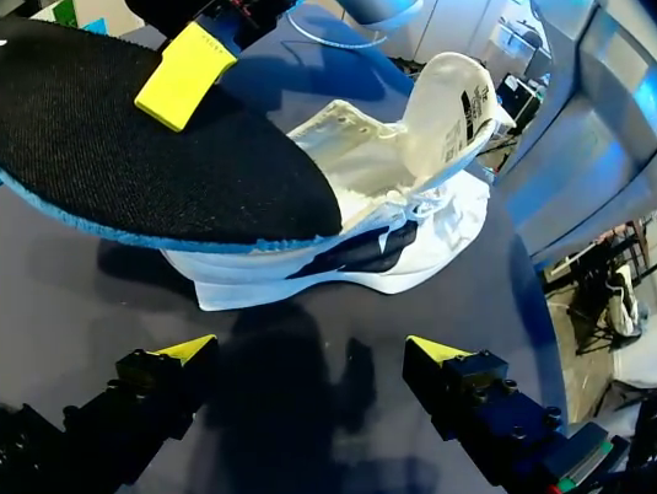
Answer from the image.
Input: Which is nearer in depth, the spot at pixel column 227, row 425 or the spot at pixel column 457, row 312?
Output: The spot at pixel column 227, row 425.
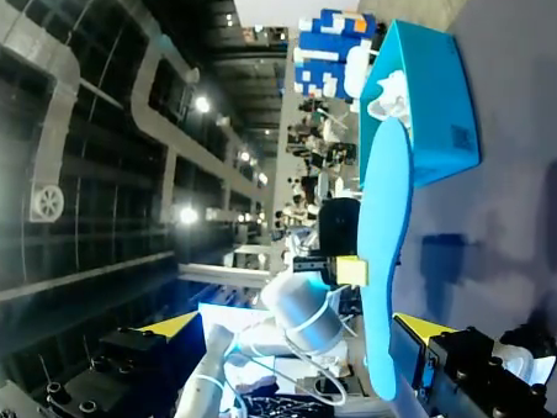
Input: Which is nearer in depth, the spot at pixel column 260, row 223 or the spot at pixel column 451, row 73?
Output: The spot at pixel column 451, row 73.
